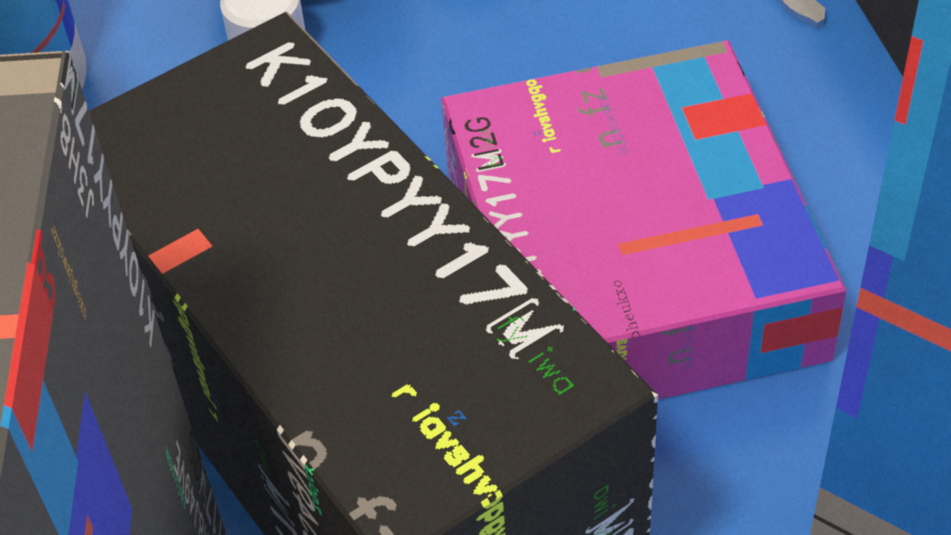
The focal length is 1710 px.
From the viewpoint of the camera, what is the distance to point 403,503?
0.306 meters

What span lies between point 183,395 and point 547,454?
11.2 centimetres

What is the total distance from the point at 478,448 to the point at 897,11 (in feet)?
0.709

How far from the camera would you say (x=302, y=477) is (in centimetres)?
32.0

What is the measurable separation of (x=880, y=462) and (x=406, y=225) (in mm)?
106

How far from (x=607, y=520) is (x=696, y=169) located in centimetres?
10.9

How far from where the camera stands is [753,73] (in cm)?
47.6

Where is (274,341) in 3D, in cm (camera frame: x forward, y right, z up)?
(33.0, -3.9, -1.4)

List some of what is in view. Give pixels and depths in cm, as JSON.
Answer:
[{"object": "box", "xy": [656, 213], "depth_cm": 40.8}]

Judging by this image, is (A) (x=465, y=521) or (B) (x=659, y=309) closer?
(A) (x=465, y=521)

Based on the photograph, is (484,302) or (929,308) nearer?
(929,308)

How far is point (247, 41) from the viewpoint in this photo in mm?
383

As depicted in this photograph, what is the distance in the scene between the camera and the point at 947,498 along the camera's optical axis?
0.294 m

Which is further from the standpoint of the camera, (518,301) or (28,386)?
(518,301)

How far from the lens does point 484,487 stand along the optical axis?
307mm

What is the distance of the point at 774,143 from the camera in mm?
421

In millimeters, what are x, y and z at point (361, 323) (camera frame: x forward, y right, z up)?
(332, -22, -11)

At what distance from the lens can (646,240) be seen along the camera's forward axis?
40.3 cm
